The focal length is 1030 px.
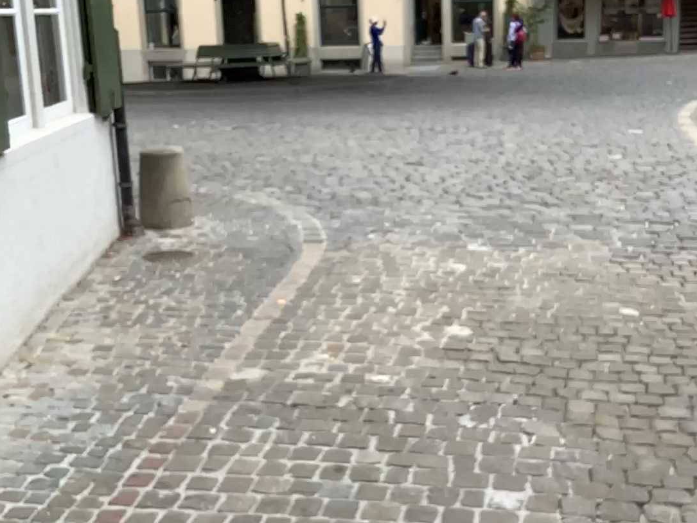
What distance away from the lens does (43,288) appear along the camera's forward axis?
15.4 ft

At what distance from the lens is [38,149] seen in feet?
15.7

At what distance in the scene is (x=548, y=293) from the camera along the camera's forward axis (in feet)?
15.9

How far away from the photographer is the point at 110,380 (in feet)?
12.9

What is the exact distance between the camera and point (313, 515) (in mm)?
2943

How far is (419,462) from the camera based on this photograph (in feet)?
10.6

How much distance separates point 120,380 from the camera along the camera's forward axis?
394 centimetres

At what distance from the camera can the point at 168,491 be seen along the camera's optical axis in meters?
3.11

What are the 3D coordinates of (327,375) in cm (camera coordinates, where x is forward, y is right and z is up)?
(397, -8, -44)

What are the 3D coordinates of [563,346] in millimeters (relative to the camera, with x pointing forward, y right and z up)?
(4206, 880, -349)

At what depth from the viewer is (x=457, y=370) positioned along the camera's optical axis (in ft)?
13.1

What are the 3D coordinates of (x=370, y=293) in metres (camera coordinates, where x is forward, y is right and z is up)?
(4.94, 0.11, -0.15)
